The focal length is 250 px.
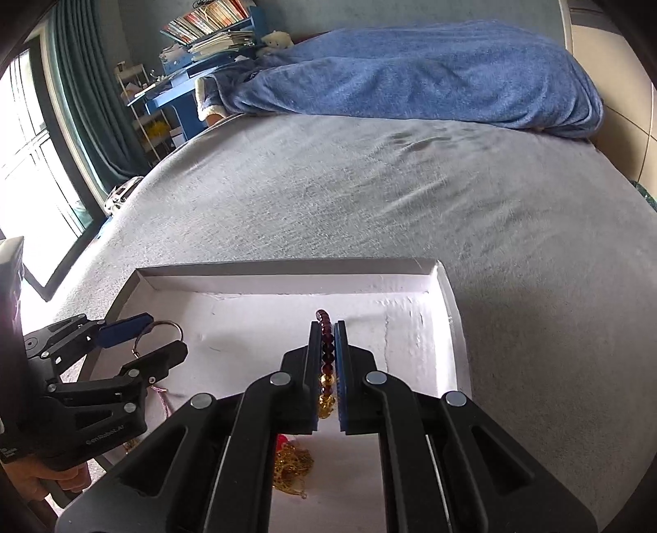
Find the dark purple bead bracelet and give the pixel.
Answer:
(327, 353)

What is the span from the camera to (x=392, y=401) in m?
0.061

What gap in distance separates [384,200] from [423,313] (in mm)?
160

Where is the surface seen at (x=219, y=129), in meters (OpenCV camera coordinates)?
(-0.320, -0.424, 0.633)

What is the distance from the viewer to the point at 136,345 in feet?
0.627

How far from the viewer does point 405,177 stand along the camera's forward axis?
0.310 metres

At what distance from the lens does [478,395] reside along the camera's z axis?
0.125 m

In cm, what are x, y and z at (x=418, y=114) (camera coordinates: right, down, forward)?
(25.6, -42.8, 56.7)

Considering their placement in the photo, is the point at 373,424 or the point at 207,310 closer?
the point at 373,424

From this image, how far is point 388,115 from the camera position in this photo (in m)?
0.601

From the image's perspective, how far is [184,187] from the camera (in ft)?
1.400

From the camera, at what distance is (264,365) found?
165 mm

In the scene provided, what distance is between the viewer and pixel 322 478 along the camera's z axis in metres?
0.107

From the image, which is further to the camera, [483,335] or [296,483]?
[483,335]

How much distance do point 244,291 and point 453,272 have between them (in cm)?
18.0

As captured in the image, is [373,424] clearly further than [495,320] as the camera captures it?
No

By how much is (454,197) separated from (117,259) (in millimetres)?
496

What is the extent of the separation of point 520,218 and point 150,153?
2253mm
